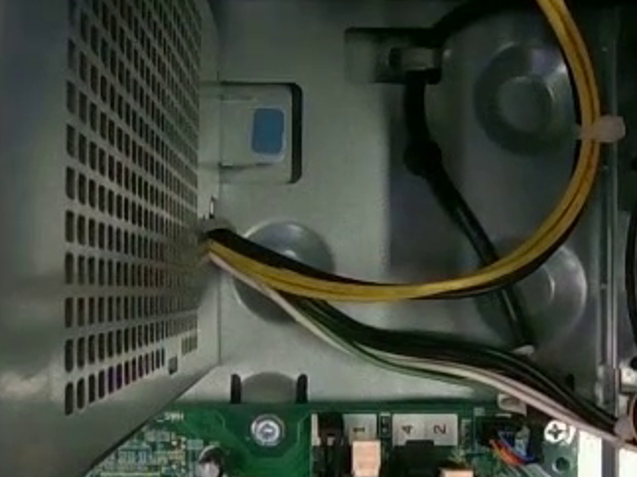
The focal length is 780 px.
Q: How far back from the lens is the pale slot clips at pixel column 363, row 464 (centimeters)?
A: 19.3 cm
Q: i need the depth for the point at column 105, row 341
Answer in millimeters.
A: 91 mm
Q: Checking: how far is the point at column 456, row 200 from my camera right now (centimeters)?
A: 21.0 cm
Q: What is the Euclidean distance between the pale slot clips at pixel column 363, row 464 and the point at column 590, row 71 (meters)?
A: 0.106 m
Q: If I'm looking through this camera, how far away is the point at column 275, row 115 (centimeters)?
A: 21.2 cm
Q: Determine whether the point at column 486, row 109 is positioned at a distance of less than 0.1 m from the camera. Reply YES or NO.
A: NO
